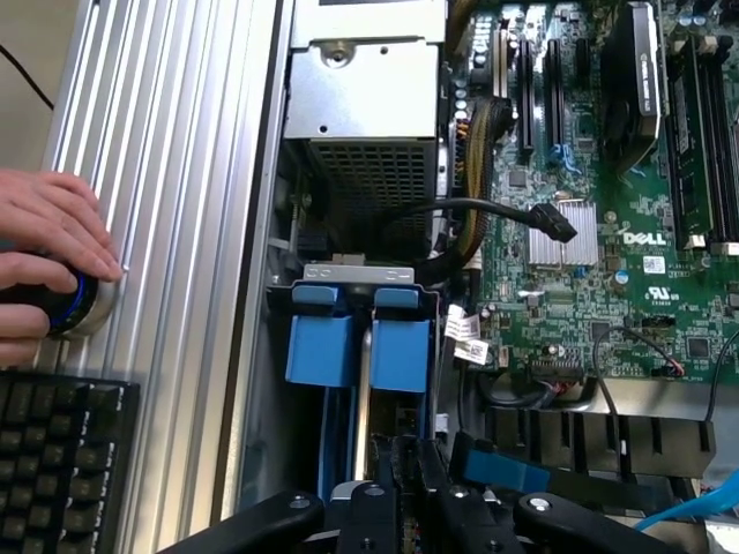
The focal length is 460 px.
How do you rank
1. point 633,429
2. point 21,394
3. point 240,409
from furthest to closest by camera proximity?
point 21,394 → point 633,429 → point 240,409

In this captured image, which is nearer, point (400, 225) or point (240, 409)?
point (240, 409)

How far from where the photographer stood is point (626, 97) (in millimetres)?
273

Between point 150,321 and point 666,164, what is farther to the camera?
point 150,321

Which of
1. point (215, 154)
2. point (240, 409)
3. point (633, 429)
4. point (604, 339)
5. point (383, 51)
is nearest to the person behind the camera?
point (240, 409)

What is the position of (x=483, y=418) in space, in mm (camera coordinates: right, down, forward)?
(76, 90, 299)

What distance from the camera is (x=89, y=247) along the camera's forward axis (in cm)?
34.1

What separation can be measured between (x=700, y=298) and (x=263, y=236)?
284 mm

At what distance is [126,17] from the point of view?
43.2 centimetres

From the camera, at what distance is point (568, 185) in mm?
320

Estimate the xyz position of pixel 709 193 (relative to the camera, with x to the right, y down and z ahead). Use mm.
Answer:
(213, -56, 281)

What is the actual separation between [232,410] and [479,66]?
12.22 inches

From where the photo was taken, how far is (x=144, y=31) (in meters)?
0.43

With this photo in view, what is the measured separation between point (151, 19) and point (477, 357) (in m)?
0.43

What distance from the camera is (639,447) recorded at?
212 millimetres

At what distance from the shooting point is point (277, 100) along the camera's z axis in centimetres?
19.0

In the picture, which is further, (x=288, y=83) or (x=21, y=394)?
(x=21, y=394)

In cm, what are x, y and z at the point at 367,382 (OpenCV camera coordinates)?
(0.0, 3.9, 17.6)

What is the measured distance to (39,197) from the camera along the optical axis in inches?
12.66

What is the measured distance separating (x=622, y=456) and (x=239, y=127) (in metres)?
0.36

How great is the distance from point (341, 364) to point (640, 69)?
24.2 cm

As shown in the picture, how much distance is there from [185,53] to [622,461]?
18.12 inches

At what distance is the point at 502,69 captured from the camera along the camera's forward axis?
335 mm
